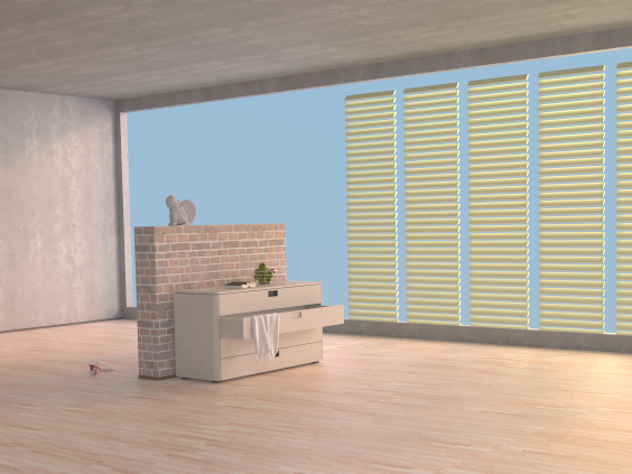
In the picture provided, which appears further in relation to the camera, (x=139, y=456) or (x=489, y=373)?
(x=489, y=373)

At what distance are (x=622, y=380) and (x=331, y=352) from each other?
245 centimetres

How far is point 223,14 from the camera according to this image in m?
6.76

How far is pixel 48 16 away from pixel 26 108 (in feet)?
12.5

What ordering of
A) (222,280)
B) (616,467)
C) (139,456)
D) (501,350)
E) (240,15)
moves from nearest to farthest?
(616,467) → (139,456) → (240,15) → (222,280) → (501,350)

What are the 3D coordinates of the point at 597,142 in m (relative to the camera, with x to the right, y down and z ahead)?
(2.19, -0.73, 7.88)

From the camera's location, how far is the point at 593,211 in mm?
7893

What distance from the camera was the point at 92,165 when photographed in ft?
36.0

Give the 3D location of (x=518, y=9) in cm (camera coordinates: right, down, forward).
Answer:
(137, -154, 689)

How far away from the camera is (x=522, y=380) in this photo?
21.3ft

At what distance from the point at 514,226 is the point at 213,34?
115 inches

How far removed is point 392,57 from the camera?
877 cm

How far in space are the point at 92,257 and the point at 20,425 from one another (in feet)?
18.9

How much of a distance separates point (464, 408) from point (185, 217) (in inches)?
100

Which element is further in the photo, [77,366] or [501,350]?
[501,350]

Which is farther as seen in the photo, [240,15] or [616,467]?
[240,15]

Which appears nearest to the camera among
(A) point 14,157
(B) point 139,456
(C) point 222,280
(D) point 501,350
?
(B) point 139,456

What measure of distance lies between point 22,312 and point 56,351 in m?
1.95

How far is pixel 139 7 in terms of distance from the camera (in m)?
6.47

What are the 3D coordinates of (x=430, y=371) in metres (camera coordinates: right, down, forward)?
(0.80, 0.94, 6.96)

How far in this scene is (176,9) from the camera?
657 cm

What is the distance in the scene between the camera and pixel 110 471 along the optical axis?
4.26 metres

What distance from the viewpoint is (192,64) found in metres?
8.83
